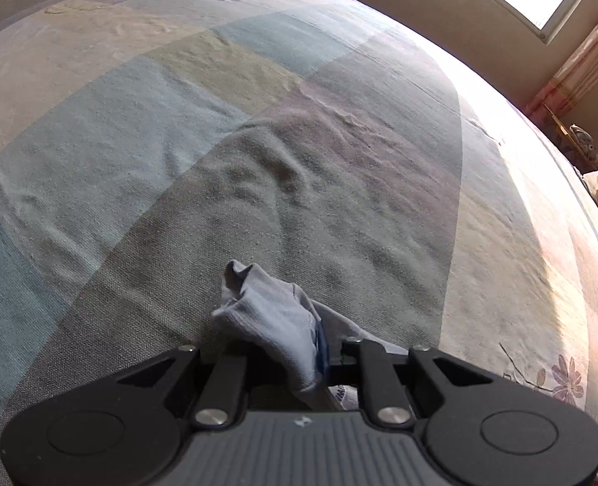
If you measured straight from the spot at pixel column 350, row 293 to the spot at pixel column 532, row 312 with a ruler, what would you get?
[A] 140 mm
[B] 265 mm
B
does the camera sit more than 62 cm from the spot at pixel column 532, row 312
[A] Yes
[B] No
B
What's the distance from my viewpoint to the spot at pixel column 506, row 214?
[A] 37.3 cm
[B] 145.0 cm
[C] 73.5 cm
A
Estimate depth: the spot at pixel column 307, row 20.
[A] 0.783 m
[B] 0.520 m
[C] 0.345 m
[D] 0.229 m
B
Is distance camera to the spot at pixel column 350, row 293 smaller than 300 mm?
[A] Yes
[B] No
A
